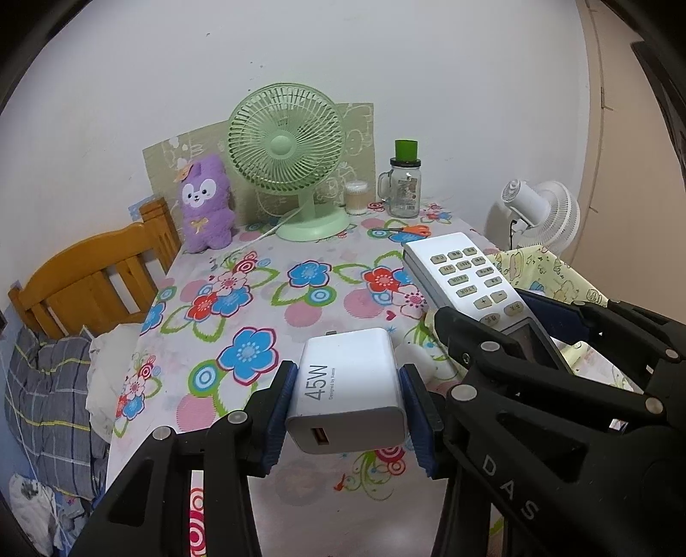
Seen from the camera, the surface at (544, 183) lies at a depth of 64.9 centimetres.
In this image, the depth of the surface at (427, 137) is roughly 61.1 centimetres.
From where the picture was taken, the white charger seen at (350, 388) is about 9.7 centimetres away.
From the lens, the surface at (362, 233) is about 54.8 centimetres away.
The z-distance from the camera to the surface at (205, 378) is 28.7 centimetres.
Of the surface at (311, 492) and the surface at (553, 234), the lower depth value goes to the surface at (311, 492).
Looking through the camera, the surface at (546, 312) is about 10.9 centimetres away.
A straight line from the surface at (362, 233) to the surface at (205, 378) would be 41.3 centimetres long.
